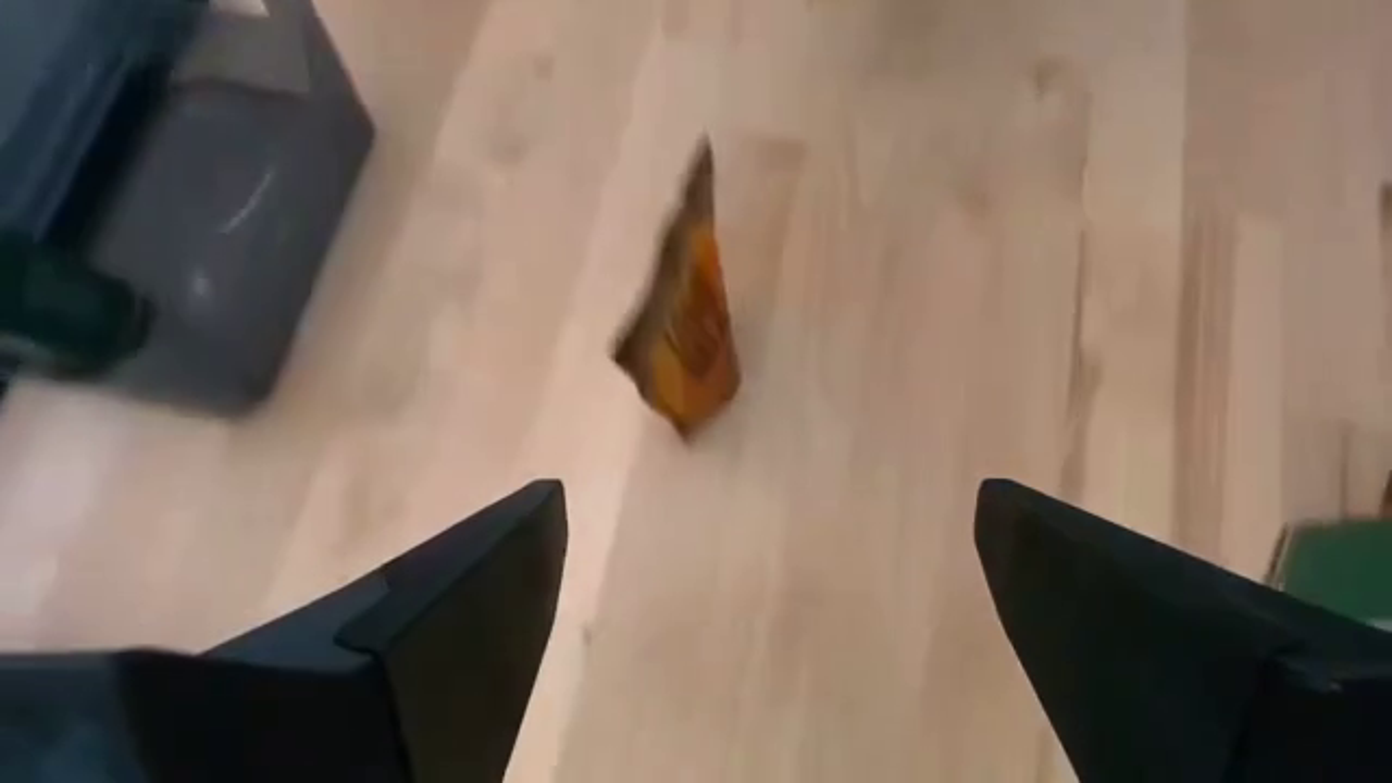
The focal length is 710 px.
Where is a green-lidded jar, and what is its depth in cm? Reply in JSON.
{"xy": [75, 316], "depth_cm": 29.4}
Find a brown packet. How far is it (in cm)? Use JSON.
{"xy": [675, 349], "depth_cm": 25.2}
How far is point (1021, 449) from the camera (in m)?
0.31
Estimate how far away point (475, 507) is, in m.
0.31
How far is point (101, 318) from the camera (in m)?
0.30
